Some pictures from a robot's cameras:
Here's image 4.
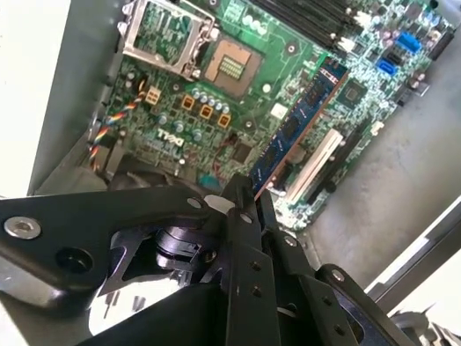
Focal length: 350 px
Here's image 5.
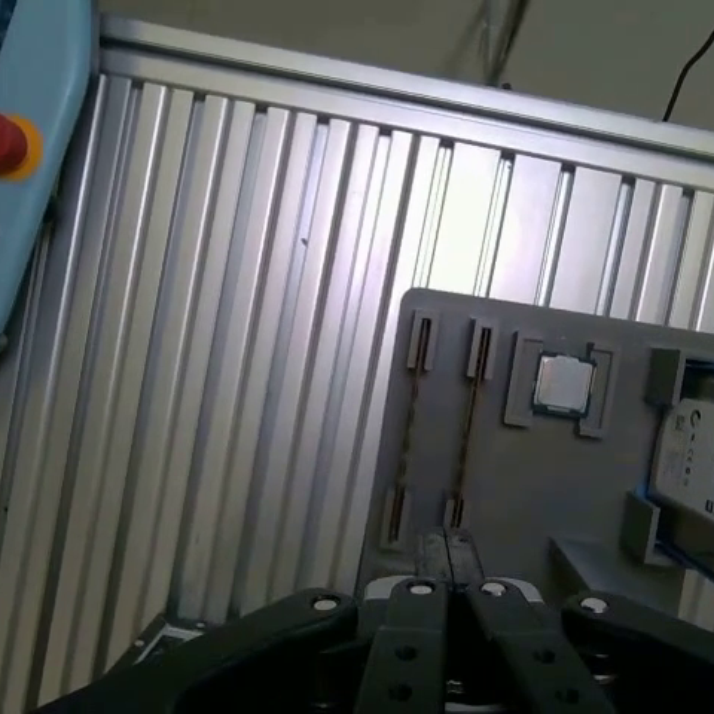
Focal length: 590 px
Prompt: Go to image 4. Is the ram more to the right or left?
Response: Right.

